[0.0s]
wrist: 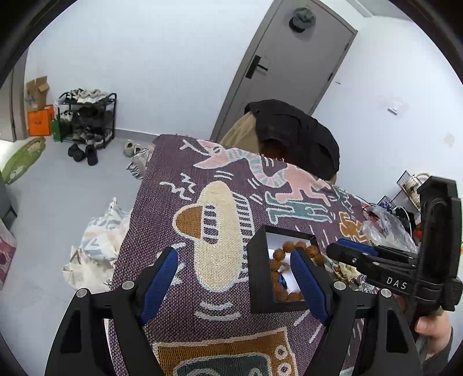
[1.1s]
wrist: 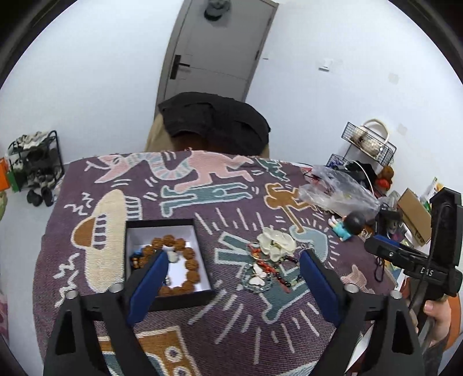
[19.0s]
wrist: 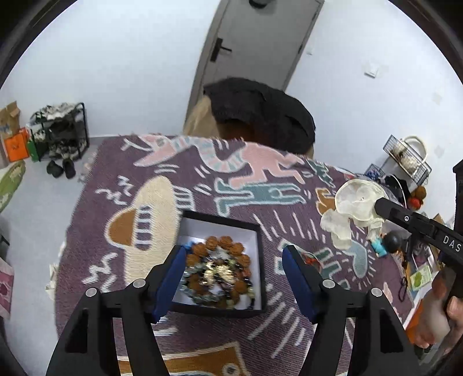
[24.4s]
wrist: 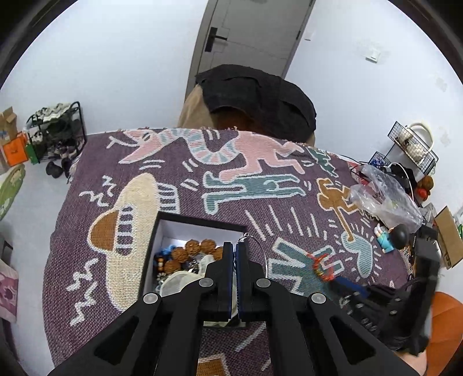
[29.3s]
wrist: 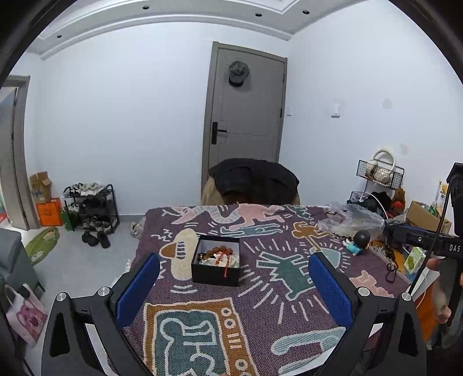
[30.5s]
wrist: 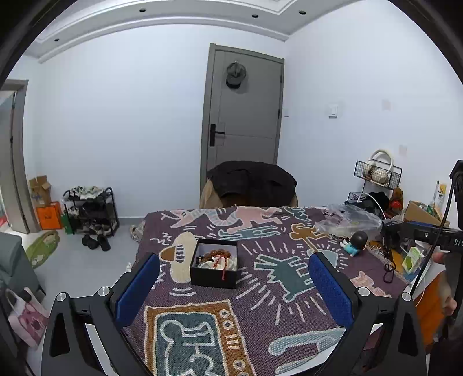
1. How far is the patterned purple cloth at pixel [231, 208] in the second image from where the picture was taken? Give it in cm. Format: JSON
{"answer_cm": 39.5}
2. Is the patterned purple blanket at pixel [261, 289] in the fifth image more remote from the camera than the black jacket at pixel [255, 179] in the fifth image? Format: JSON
{"answer": false}
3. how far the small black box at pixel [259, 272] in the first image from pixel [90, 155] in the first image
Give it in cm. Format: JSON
{"answer_cm": 160.3}
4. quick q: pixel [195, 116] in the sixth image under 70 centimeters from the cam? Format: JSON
{"answer": false}
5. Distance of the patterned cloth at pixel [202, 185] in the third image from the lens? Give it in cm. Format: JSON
{"answer_cm": 34.1}
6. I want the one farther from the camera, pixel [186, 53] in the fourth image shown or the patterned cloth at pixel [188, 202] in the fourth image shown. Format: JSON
{"answer": "pixel [186, 53] in the fourth image shown"}
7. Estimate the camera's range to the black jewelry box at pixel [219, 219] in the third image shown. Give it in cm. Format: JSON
{"answer_cm": 22.4}
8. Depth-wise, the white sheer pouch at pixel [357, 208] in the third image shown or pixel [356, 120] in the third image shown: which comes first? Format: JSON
{"answer": "white sheer pouch at pixel [357, 208] in the third image shown"}
